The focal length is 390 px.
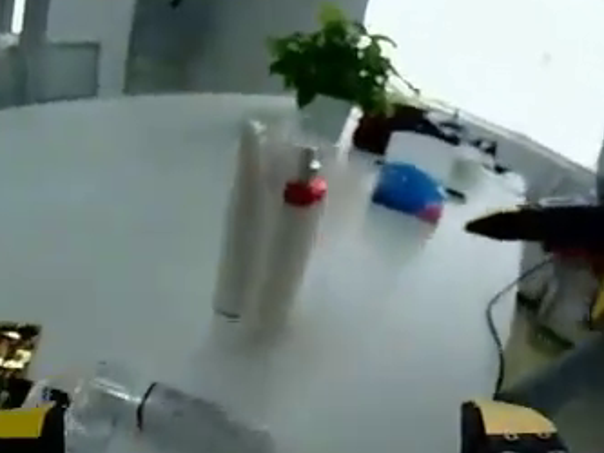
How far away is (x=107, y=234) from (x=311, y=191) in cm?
25.0

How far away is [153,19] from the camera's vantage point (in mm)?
2870

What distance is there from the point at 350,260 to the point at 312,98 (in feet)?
1.90

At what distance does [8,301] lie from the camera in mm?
260

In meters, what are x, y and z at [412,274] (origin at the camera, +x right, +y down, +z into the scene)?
(0.146, 0.061, 0.486)

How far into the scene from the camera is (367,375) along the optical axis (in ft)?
1.01

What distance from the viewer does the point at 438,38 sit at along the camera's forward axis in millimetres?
2011

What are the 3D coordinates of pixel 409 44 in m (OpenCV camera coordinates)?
(0.681, -1.108, 2.107)

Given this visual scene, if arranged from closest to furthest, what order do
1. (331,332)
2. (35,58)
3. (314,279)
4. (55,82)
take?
(331,332) < (314,279) < (35,58) < (55,82)

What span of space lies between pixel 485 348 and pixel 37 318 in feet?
1.47

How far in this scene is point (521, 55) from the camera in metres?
1.79

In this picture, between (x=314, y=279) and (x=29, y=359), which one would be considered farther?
(x=314, y=279)

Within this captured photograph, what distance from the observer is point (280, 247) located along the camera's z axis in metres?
0.30

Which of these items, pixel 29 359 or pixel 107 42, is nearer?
pixel 29 359

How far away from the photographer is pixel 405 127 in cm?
118.6

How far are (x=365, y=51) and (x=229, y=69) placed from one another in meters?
2.04

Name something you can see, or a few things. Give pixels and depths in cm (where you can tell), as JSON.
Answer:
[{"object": "small clear bottle", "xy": [175, 421]}, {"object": "white tube", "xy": [238, 218], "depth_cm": 24.6}, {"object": "blue packet", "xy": [414, 189], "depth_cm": 66.4}, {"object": "potted plant", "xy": [338, 73], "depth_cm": 91.7}, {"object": "red collar", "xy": [305, 191], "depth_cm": 28.8}]

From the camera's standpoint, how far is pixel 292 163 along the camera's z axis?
27.4cm
